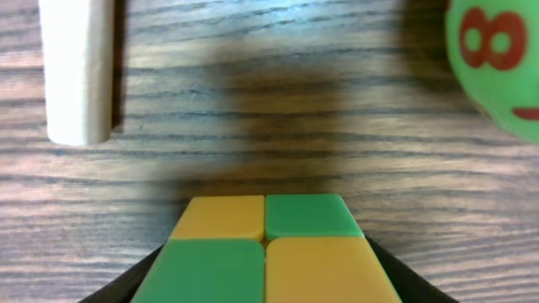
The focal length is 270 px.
(1) How far must the end effector travel sideways and vertically to aim directly at the wooden handle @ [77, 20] (m)?
Solution: left by 0.045, up by 0.072
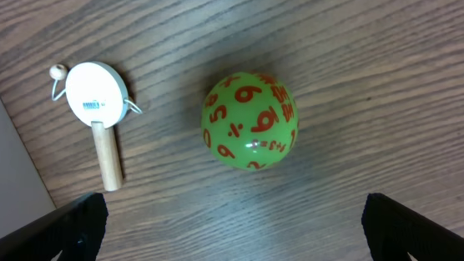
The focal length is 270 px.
(2) How far must the end effector travel sideways and vertically to aim directly at the green numbered ball (m)?
Solution: right by 0.011, up by 0.007
